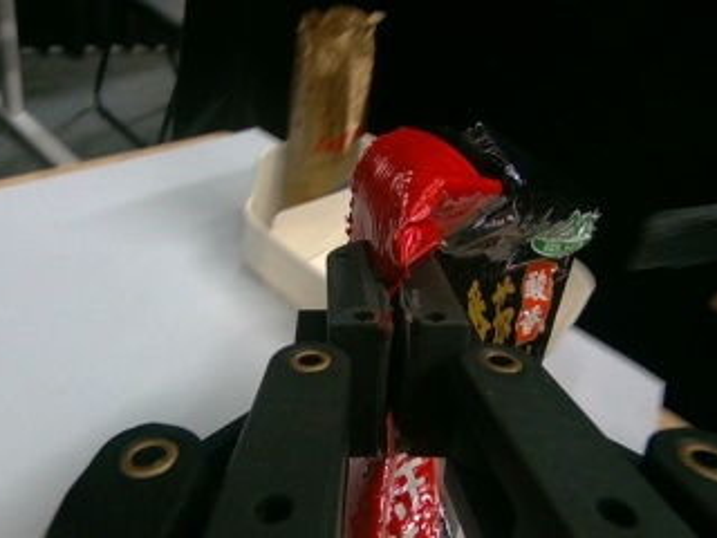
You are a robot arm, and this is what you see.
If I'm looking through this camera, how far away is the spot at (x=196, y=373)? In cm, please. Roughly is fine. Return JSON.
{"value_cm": 29}
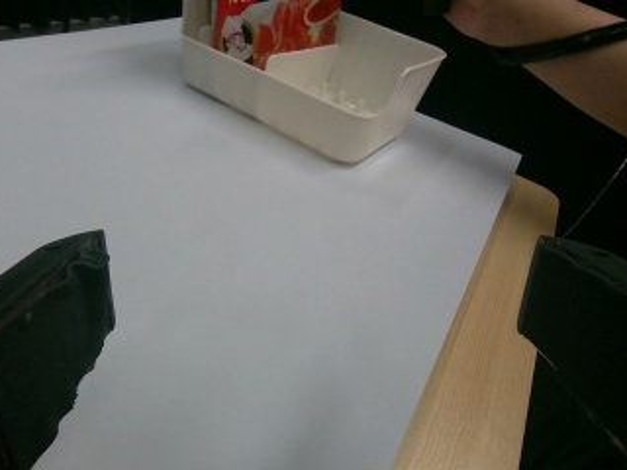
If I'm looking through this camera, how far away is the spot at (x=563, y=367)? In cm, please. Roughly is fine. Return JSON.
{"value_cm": 8}
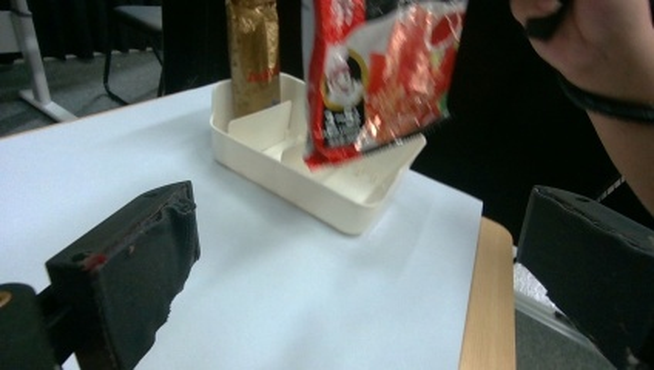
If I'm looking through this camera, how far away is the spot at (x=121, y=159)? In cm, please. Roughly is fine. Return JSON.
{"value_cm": 38}
